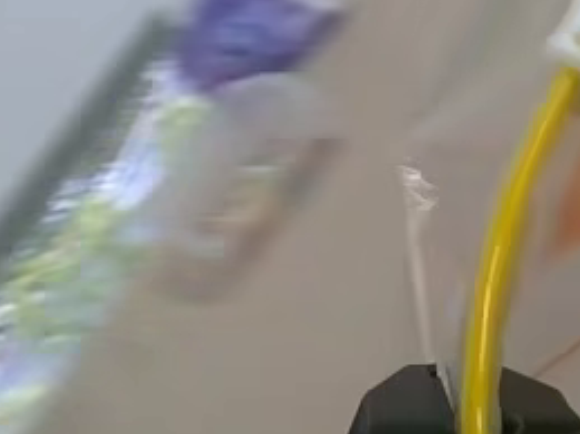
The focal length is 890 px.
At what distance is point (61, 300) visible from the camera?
2.751 ft

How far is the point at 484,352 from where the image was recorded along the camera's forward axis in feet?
0.250

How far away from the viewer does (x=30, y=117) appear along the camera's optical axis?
85.0 centimetres

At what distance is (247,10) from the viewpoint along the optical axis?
0.662m

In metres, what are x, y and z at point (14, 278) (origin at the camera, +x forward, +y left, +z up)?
(0.838, 0.252, -0.059)

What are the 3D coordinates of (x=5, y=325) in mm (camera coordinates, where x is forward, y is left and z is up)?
(827, 259, -102)

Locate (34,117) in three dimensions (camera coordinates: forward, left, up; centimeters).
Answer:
(85.2, 23.3, 8.9)

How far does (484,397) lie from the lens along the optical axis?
0.241 feet

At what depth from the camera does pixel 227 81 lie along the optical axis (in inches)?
27.31

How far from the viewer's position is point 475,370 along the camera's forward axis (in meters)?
0.076

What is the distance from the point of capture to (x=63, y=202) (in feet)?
2.826

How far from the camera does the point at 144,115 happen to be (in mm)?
892
